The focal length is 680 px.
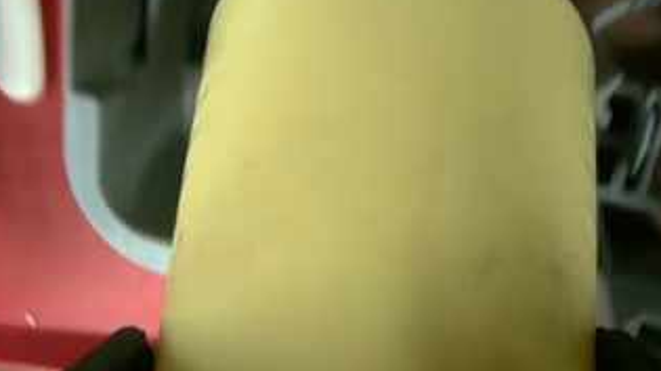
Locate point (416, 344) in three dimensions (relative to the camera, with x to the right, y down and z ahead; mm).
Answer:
(10, 17, 76)

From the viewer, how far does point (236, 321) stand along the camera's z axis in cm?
8.2

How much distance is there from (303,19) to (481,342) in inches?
1.85

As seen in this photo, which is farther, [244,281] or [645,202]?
[645,202]

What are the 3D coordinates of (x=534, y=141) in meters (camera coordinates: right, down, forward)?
(0.027, -0.006, 0.089)

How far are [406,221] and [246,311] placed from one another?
0.021 m

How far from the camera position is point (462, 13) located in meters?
0.089

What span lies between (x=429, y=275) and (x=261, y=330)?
20 mm

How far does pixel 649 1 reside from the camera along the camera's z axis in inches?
8.06

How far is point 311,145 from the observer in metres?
0.085

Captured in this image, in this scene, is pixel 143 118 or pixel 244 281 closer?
pixel 244 281

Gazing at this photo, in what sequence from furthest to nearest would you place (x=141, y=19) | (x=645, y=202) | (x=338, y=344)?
(x=645, y=202), (x=141, y=19), (x=338, y=344)

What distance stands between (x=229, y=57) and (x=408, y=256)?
0.040m

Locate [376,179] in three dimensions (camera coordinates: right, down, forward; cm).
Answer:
(0.6, -0.1, 8.2)

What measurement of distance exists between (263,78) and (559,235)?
0.145 ft

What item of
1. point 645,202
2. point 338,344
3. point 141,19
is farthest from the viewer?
point 645,202

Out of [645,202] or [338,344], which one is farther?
[645,202]

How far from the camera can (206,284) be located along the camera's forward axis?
87 millimetres

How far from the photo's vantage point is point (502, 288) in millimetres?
81

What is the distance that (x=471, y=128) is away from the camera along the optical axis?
0.085 m

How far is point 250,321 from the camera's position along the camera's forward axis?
3.18 inches

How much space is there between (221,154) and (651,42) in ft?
0.559

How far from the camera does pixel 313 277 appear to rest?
3.12 inches
